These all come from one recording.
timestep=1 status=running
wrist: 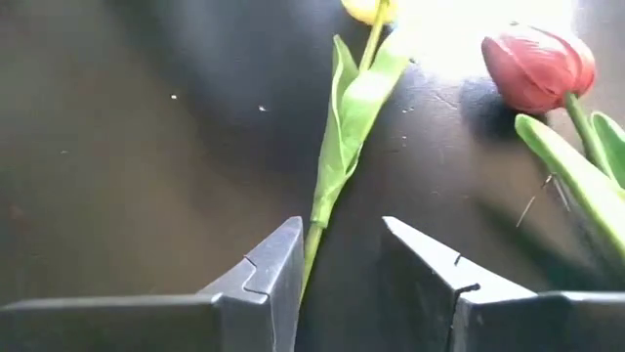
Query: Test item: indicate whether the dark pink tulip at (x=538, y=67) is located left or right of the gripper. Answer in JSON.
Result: {"estimate": "right"}
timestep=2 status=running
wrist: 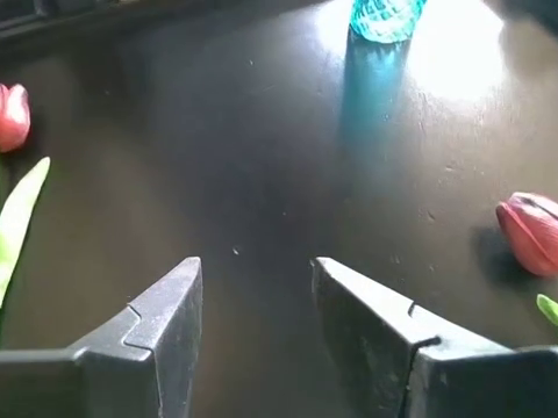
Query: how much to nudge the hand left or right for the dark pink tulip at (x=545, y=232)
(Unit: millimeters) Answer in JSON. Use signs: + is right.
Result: {"right_mm": 147}
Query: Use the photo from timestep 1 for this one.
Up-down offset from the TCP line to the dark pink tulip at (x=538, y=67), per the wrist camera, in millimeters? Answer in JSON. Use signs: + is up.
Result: {"up_mm": 52}
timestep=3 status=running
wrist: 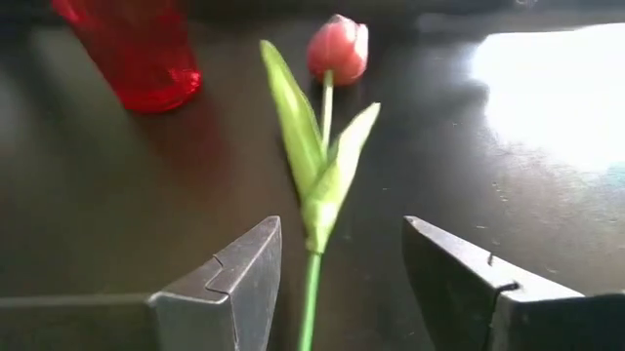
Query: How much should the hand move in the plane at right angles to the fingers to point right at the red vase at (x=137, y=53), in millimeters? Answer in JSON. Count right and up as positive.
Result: {"right_mm": -102, "up_mm": 57}
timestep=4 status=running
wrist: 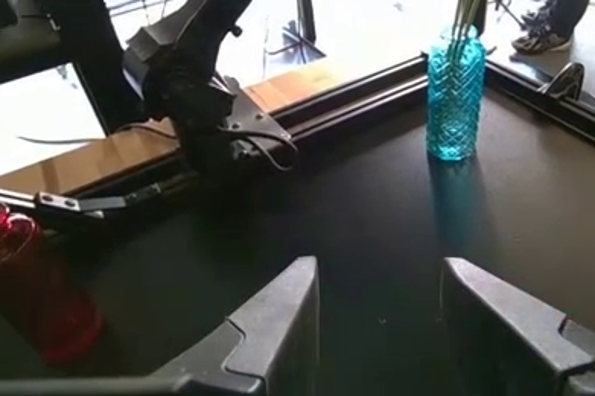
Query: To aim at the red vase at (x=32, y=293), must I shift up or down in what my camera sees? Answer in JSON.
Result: {"estimate": "down"}
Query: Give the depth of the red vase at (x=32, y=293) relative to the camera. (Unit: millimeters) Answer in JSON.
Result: {"estimate_mm": 339}
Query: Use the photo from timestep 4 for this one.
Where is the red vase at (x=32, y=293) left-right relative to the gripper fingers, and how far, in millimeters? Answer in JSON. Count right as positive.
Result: {"right_mm": -227}
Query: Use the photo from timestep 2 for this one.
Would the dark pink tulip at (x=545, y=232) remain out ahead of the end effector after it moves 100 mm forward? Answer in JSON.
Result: {"estimate": false}
